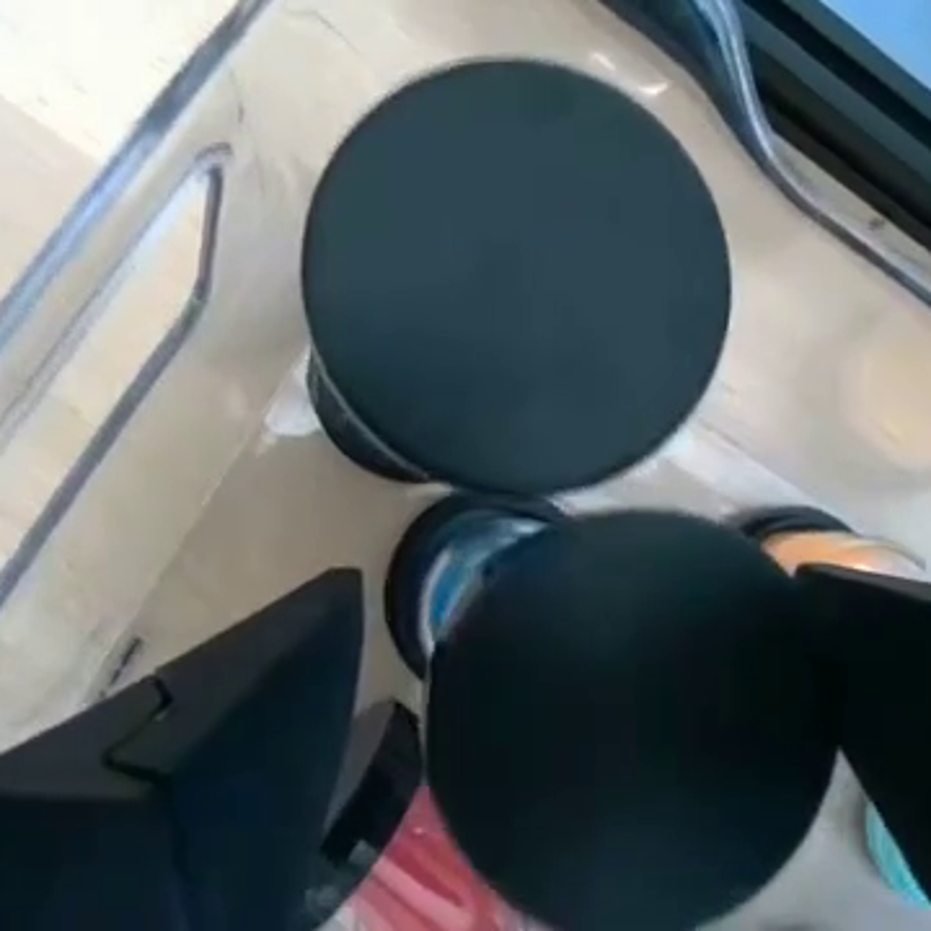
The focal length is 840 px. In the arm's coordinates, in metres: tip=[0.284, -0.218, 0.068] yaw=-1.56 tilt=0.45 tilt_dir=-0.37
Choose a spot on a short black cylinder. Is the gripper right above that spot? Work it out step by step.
Short black cylinder: at (629, 678)
Where the gripper would land: (589, 605)
Offset right in the picture: about -0.002 m
Offset up in the picture: about -0.005 m
Picture right, in the arm's axes = (cos(yaw), sin(yaw)) = (cos(-1.56), sin(-1.56)) = (0.011, -1.000)
Picture up, in the arm's axes = (-sin(yaw), cos(yaw)) = (1.000, 0.011)
Move = offset right * picture right + offset up * picture up = -0.002 * (0.011, -1.000) + (-0.005) * (1.000, 0.011) = (-0.005, 0.002) m
Target = tip + move = (0.284, -0.218) + (-0.005, 0.002) = (0.279, -0.216) m
Length of the move = sqrt((-0.005)^2 + 0.002^2) = 0.005 m
Lined up (within 0.02 m)? 0.005 < 0.02, so yes
